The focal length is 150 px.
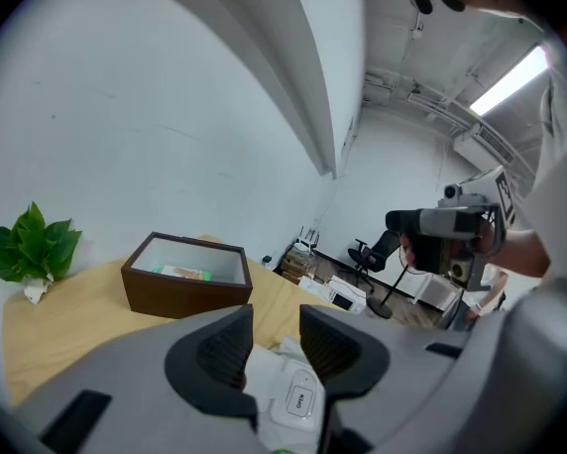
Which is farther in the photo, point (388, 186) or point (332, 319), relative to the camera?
point (388, 186)

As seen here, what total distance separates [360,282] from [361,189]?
1609mm

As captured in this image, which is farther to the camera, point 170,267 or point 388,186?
point 388,186

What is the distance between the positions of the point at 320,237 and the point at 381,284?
1502mm

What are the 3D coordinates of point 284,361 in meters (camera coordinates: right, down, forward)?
(0.004, 0.203, 0.179)

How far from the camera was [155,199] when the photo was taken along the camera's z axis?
11.68 inches

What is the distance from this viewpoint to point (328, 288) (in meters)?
1.410

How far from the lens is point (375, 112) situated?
223.8 cm

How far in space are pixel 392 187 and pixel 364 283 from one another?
5.754 feet

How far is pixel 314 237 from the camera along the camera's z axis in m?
2.151

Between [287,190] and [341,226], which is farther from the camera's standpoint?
[341,226]

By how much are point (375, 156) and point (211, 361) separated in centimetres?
316.5

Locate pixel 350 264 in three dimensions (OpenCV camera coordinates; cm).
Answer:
(127.5, 70.1, 267.2)

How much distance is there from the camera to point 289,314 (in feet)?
1.055

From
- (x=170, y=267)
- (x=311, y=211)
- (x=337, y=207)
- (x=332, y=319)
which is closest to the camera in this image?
(x=332, y=319)

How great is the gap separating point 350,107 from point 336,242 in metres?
2.140

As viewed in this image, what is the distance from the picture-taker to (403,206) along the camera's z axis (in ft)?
7.442

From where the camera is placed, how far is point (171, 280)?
0.581ft

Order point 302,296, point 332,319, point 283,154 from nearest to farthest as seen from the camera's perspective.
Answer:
point 332,319 → point 302,296 → point 283,154

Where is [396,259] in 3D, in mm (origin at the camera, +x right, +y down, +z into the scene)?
(2082, 574, 2346)

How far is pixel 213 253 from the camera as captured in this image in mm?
306

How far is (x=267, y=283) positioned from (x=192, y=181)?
0.361 metres

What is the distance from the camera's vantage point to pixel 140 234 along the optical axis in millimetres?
285
